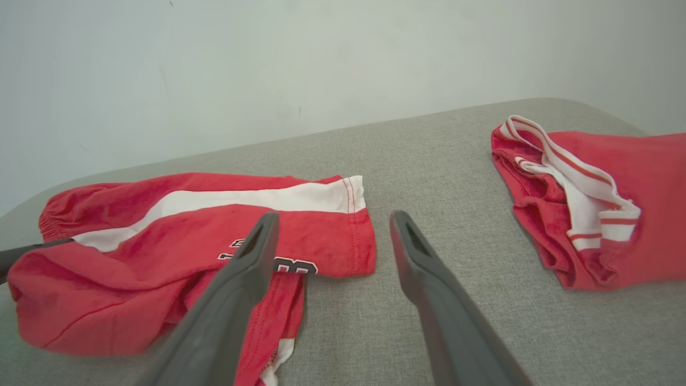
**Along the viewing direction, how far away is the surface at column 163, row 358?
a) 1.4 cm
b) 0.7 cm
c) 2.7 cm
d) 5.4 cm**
d) 5.4 cm

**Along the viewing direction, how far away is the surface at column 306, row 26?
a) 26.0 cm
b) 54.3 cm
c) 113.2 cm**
b) 54.3 cm

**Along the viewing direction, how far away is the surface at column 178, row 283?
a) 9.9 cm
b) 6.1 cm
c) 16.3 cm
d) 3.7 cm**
c) 16.3 cm

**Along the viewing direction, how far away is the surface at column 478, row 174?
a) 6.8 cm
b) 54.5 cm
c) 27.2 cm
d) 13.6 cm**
c) 27.2 cm

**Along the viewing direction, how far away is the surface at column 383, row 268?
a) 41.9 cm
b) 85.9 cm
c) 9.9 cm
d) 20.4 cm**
d) 20.4 cm

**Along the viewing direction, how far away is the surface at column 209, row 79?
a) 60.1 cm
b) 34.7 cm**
a) 60.1 cm

